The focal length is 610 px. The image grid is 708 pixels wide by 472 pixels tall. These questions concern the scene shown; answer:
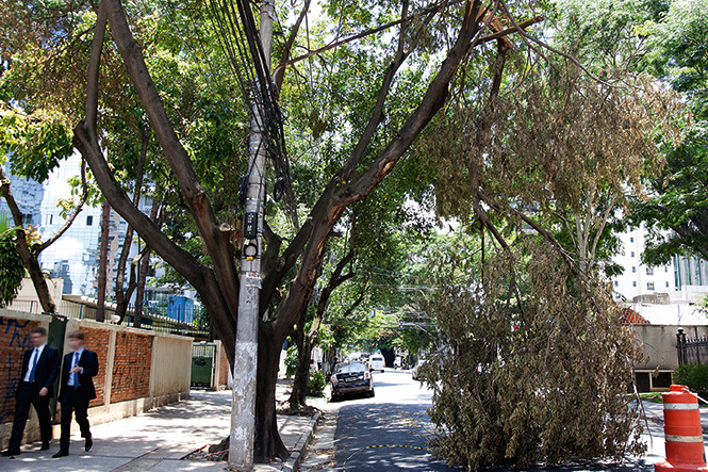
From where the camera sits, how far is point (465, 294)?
9384 mm

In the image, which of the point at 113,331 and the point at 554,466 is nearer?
the point at 554,466

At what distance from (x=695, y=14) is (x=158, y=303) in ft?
89.8

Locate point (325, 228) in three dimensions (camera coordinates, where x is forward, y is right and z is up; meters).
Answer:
(9.42, -0.44, 0.11)

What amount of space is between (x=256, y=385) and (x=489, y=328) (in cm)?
353

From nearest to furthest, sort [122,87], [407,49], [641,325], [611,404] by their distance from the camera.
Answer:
1. [611,404]
2. [407,49]
3. [122,87]
4. [641,325]

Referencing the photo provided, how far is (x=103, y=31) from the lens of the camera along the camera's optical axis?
9268 mm

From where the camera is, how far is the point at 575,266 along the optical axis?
941cm

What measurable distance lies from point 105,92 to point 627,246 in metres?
77.5

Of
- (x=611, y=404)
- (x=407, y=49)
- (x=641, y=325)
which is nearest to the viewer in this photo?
(x=611, y=404)

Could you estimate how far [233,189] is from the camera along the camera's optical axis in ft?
51.1

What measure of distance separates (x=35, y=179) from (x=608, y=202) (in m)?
16.4

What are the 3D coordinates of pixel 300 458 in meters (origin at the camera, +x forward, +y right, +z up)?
(10.78, -0.93, -3.91)

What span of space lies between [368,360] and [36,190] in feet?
114

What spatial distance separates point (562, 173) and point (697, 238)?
1068 cm

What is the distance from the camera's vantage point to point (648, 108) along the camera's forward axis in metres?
9.57

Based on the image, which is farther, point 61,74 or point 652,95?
point 61,74

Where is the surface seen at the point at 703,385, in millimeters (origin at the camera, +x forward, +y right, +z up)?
(20416, 11863, -5063)

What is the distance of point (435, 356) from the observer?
9.18 meters

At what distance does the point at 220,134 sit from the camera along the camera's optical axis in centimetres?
1225

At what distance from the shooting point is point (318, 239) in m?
9.49

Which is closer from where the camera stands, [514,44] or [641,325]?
[514,44]

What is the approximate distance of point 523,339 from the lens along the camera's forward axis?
8.91 metres
